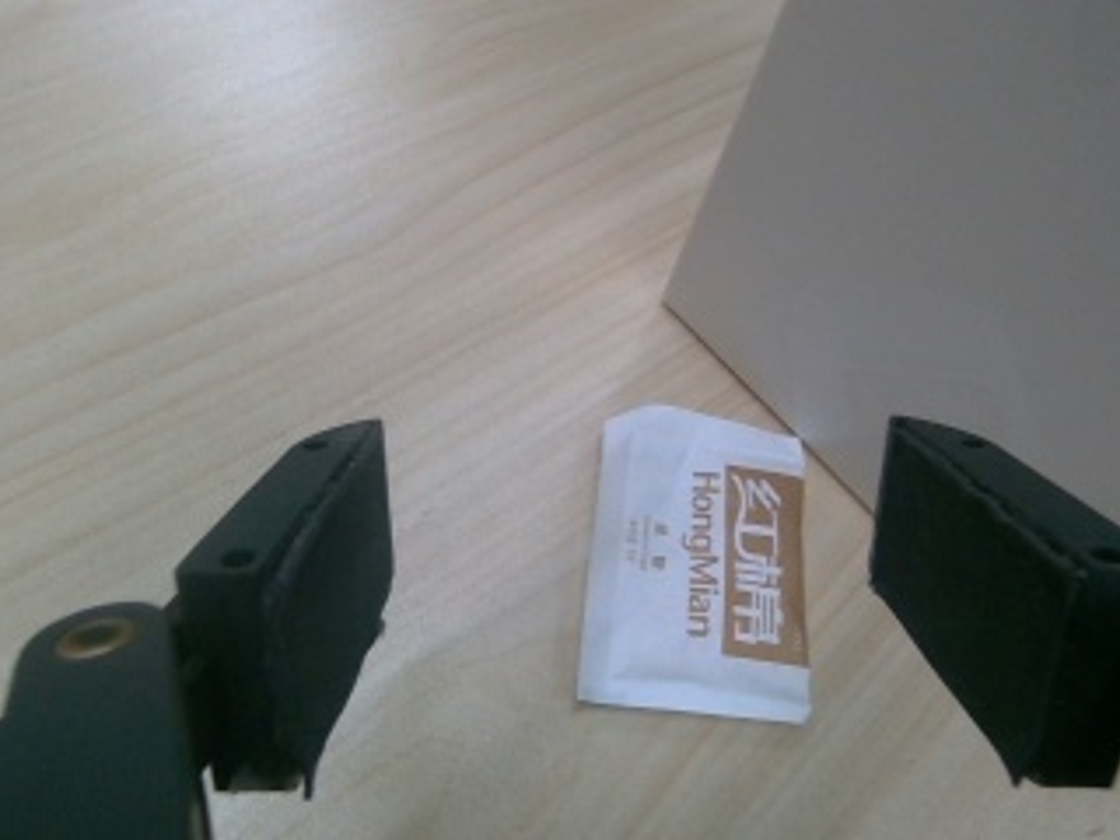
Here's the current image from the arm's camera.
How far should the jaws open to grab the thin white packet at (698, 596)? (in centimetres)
Approx. 4.8 cm.

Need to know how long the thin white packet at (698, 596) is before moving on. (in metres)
Approx. 0.068 m.

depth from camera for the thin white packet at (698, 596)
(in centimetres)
Approx. 16.5 cm.

